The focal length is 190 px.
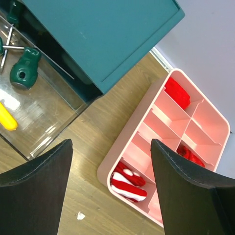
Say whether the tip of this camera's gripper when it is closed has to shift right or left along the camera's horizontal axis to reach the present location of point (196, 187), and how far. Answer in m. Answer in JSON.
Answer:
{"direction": "right", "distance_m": 0.031}

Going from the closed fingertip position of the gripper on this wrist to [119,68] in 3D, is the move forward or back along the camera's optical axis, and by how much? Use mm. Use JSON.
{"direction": "forward", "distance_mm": 123}

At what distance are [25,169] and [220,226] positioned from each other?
0.267 ft

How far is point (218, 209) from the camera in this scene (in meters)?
0.05

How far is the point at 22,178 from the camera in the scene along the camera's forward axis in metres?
0.08

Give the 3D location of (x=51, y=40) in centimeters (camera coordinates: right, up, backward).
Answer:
(-10.5, 12.2, -30.5)

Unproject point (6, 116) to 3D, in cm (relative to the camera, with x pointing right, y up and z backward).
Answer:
(-14.8, 0.1, -25.6)

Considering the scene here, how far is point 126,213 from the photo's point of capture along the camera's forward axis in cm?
42.9

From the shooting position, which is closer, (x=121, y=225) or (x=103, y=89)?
(x=103, y=89)

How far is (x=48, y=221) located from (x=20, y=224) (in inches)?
1.17

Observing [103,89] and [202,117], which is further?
[202,117]

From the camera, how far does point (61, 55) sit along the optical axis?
0.31 metres

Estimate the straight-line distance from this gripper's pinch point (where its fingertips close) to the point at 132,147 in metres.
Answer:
0.31

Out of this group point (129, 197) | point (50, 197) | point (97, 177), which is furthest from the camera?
point (97, 177)

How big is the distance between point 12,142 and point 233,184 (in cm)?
36.3

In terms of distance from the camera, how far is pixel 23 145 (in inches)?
13.85

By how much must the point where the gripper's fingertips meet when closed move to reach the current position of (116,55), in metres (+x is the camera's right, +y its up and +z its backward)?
(0.003, 0.108, -0.126)

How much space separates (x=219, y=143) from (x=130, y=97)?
0.26 meters

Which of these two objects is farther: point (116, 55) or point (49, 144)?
point (49, 144)

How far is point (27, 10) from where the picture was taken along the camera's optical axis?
0.28 m

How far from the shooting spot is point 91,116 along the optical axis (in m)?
0.42

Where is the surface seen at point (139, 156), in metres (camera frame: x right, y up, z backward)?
(0.053, -0.093, -0.455)

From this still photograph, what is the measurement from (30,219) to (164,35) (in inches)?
12.65

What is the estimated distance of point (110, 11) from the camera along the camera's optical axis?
280mm

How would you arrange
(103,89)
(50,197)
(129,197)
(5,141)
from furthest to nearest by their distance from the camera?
1. (129,197)
2. (5,141)
3. (103,89)
4. (50,197)

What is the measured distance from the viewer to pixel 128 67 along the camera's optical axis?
0.917 ft

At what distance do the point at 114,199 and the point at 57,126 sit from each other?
7.89 inches
